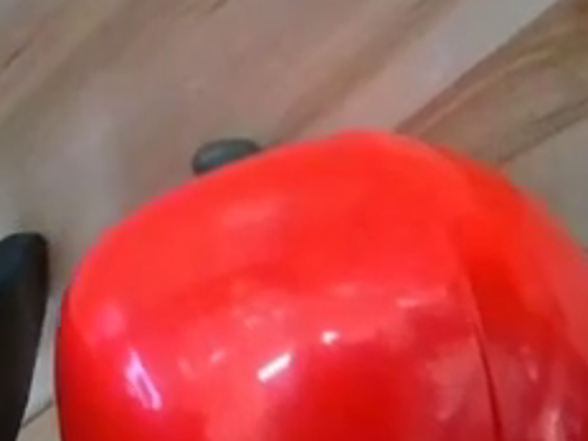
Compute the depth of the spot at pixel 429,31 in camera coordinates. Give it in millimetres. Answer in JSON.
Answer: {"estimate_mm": 94}
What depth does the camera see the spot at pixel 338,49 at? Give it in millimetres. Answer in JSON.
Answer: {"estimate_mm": 94}
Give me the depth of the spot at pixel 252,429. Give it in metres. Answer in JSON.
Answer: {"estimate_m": 0.069}
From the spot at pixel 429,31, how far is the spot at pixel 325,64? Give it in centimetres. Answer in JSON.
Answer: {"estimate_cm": 1.2}
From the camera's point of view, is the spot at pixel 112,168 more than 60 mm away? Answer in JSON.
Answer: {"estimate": true}
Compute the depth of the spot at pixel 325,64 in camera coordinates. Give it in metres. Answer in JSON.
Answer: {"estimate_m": 0.095}
